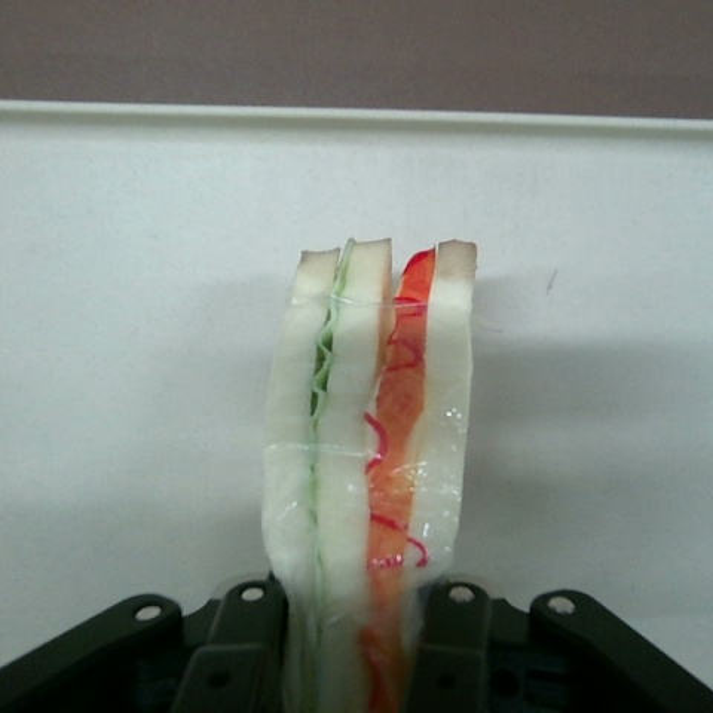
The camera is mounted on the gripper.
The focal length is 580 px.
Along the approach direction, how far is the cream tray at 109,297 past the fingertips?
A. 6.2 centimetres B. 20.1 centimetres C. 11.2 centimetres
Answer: A
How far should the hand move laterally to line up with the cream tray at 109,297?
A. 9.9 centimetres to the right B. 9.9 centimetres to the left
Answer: B
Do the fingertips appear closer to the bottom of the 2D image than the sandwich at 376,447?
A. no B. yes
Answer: B
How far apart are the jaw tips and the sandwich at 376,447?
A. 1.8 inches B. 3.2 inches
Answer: A
